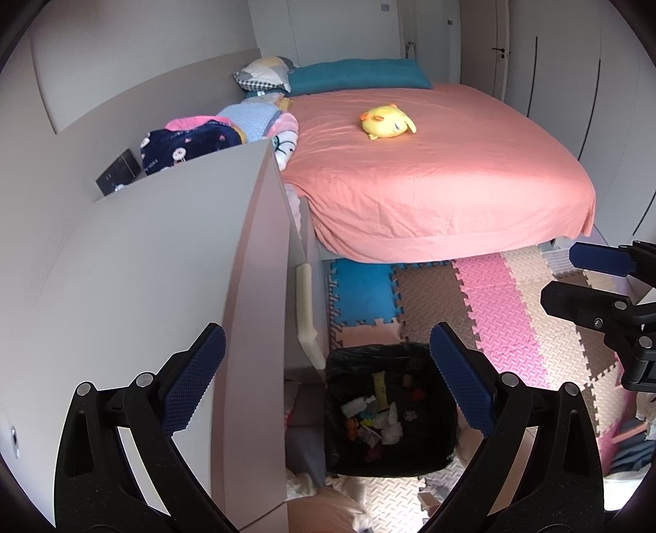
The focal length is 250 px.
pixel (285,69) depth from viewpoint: 146.6 centimeters
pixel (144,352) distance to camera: 15.7 centimeters
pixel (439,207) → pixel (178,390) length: 90.0 centimeters
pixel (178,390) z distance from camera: 6.4 centimeters
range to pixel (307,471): 59.9 centimeters
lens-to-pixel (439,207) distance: 81.6 centimeters
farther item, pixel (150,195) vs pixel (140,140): Pixel (140,140)
